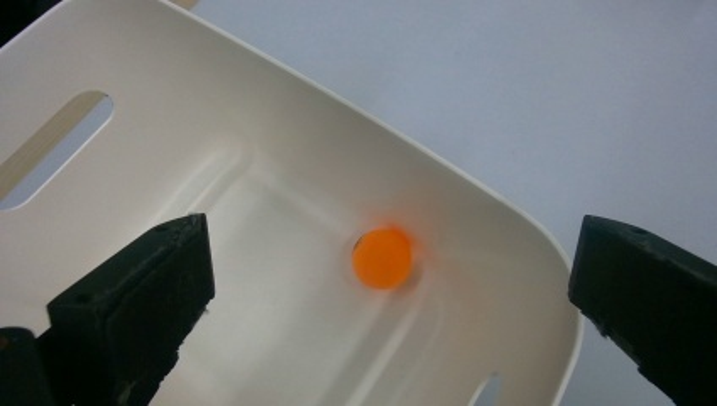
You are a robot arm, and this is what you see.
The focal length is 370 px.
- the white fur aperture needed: No white fur in this image
- orange ball position in the image: (383,257)
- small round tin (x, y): Not in the image
